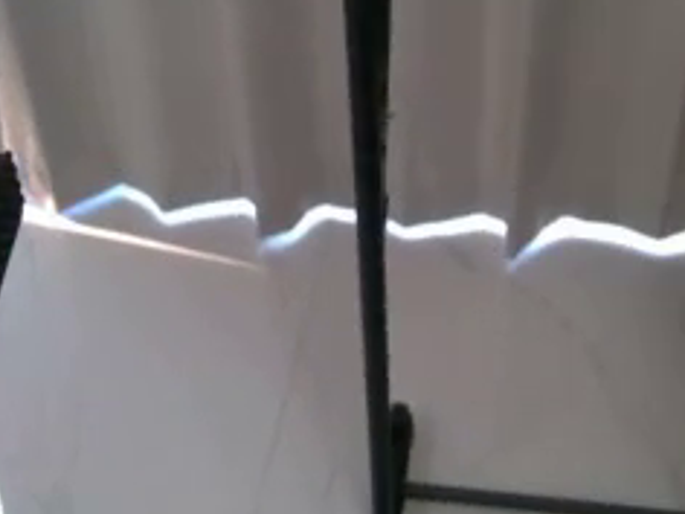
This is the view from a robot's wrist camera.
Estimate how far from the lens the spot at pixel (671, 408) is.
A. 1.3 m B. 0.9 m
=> A.
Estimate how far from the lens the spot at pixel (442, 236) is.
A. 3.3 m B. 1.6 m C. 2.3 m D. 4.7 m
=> B.
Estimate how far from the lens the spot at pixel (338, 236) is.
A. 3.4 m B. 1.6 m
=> B.
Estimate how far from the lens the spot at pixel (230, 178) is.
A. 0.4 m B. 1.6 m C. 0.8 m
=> B.
